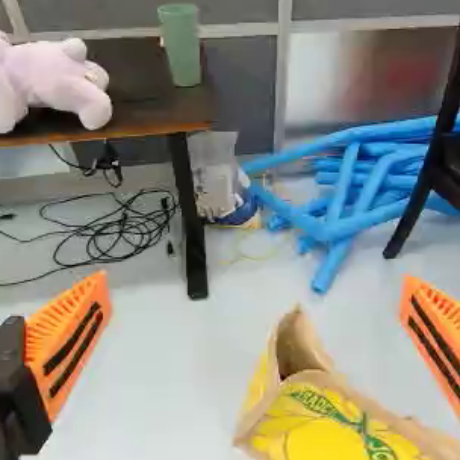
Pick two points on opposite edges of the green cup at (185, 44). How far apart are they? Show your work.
Real size ≈ 8.7 cm
Endpoints: (162, 46), (200, 44)
Size in the image = √((200 - 162)² + (46 - 44)²) = 38 px
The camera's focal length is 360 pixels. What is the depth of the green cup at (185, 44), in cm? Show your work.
Distance = focal length · real size / size in the image = 360 · 8.7 / 38 = 82.4 cm
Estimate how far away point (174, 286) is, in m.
1.23
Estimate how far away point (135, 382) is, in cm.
99.0
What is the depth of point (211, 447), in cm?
87.3
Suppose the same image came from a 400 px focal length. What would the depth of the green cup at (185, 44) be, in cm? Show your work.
Distance = focal length · real size / size in the image = 400 · 8.7 / 38 = 91.6 cm
